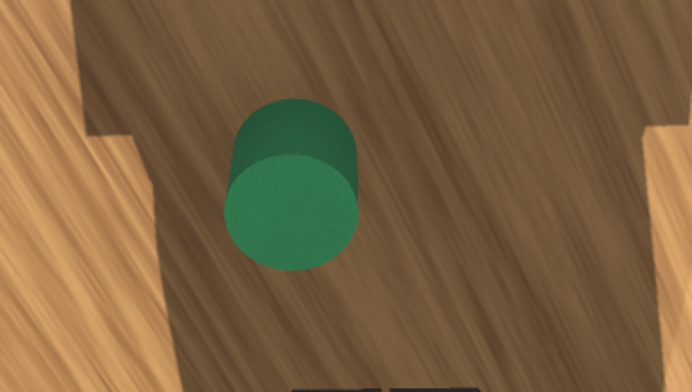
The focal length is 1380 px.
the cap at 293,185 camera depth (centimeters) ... 23.0
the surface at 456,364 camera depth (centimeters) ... 27.5
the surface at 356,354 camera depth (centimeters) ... 27.4
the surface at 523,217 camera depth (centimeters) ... 25.9
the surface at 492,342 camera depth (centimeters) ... 27.3
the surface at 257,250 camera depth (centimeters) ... 23.6
